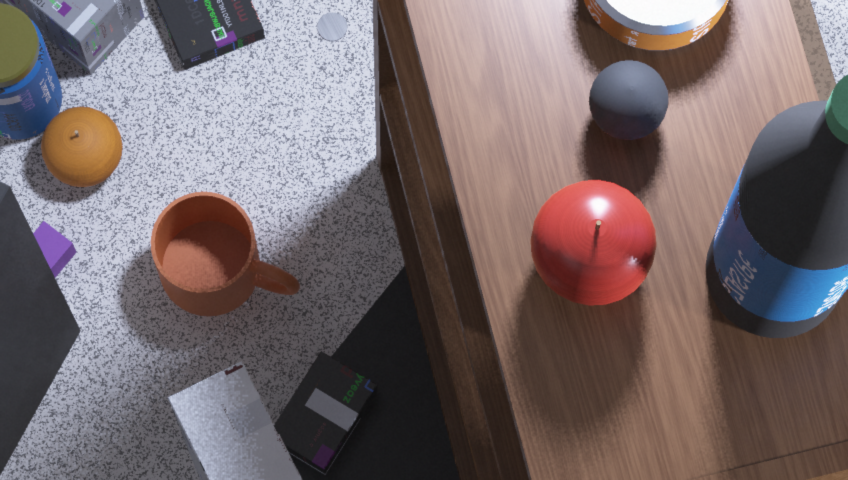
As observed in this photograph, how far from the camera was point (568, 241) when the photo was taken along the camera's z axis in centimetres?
145.4

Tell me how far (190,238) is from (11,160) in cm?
15.3

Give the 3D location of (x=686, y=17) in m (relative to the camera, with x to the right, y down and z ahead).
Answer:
(0.144, -0.122, 1.512)

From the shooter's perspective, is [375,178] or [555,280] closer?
[555,280]

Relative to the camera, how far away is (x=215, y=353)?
6.855 ft

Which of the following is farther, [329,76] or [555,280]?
[329,76]

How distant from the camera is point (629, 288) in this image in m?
1.469

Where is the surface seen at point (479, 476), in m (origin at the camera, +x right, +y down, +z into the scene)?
(0.037, 0.159, 1.862)

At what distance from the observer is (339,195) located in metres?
2.122

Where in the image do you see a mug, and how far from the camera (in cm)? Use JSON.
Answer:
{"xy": [211, 255], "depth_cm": 210.5}

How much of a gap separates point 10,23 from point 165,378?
0.959 feet

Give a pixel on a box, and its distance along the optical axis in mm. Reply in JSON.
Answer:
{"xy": [324, 411], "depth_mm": 2051}

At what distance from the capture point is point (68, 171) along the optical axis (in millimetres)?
2078

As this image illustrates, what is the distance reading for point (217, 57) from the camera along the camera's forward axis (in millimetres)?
2150

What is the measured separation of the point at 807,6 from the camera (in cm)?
212.6

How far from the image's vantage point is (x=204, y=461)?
5.795ft

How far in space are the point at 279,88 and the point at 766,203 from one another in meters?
0.875

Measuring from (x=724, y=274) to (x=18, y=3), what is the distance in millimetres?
835

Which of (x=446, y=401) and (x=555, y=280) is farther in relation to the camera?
(x=446, y=401)
